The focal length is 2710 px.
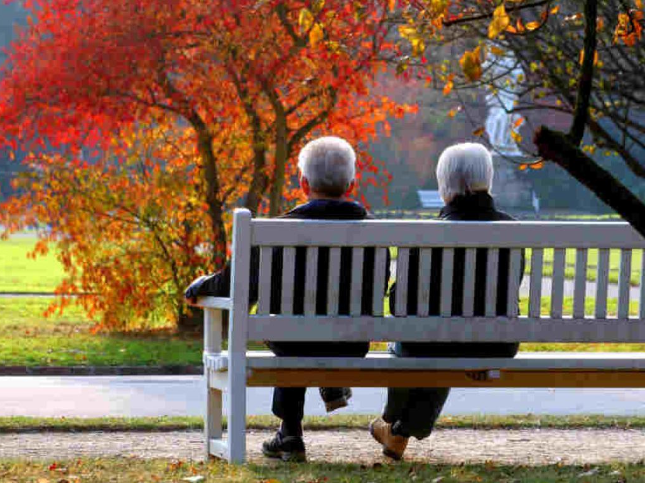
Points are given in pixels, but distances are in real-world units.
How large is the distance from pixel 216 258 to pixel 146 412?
395 inches

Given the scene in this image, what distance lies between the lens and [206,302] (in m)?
10.6

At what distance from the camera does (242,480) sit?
355 inches

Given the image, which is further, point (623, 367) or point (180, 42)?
point (180, 42)

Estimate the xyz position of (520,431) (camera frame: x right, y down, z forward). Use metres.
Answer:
(1.02, 0.98, 13.93)

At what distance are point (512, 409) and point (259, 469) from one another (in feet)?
22.0

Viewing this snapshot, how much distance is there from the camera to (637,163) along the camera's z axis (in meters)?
25.7

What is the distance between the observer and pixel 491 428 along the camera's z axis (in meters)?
14.0

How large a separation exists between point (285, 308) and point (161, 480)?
1027 mm

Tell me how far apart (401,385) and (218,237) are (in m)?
15.6

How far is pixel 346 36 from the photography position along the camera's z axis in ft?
62.6

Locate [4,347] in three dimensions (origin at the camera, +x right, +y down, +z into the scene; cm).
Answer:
(-264, 89, 2253)

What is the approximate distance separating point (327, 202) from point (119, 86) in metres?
14.0

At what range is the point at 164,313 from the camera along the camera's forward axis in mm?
26648

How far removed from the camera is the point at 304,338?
9977mm

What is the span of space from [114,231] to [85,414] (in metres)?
10.3

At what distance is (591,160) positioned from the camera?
278 inches

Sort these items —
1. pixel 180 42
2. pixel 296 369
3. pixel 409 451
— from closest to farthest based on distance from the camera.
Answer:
pixel 296 369
pixel 409 451
pixel 180 42

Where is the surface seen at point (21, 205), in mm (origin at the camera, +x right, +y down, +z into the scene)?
(-2867, -343, 25747)

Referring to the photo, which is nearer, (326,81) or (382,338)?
(382,338)

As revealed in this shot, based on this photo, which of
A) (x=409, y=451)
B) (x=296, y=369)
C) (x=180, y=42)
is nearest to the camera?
(x=296, y=369)

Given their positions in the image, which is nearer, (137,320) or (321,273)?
(321,273)

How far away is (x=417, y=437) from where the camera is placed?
440 inches
